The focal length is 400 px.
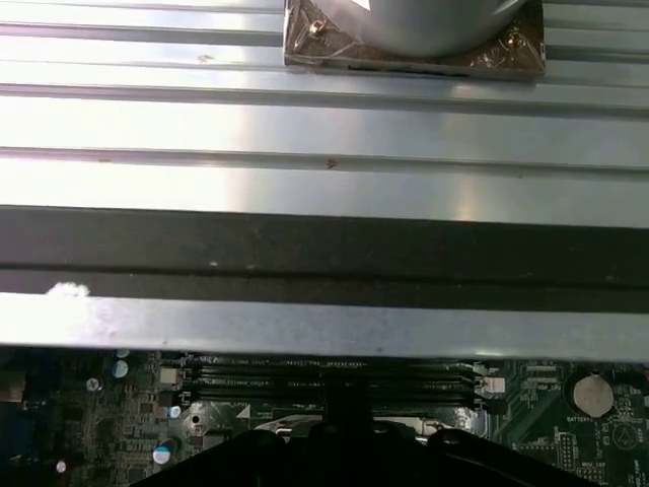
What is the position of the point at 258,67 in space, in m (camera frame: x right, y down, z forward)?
(-0.039, -0.110, 0.245)

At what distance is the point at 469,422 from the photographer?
194mm

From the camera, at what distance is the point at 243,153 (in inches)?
9.33

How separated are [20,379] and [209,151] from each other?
0.144 m

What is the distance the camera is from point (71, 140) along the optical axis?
0.234m

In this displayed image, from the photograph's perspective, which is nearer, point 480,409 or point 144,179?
point 480,409

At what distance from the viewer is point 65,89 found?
0.784ft

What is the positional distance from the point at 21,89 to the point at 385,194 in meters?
0.226

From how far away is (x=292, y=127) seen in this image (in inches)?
9.45

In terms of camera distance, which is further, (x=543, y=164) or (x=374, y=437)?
(x=543, y=164)

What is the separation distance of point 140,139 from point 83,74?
0.183 feet

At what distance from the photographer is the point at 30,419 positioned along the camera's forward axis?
185 millimetres

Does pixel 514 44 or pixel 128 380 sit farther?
pixel 514 44

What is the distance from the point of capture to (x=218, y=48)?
0.246m

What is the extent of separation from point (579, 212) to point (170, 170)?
0.787ft

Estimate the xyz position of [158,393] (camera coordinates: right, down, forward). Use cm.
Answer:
(-7.3, 6.4, 17.8)

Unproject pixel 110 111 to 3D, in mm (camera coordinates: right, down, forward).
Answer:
(-126, -82, 238)

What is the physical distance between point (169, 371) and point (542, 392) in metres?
0.178

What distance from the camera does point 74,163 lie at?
0.759 feet

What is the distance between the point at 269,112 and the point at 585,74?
0.200 meters

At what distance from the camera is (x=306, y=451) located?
9.8 centimetres

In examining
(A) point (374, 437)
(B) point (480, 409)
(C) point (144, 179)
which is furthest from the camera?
(C) point (144, 179)

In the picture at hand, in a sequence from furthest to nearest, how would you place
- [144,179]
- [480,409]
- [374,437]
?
[144,179], [480,409], [374,437]
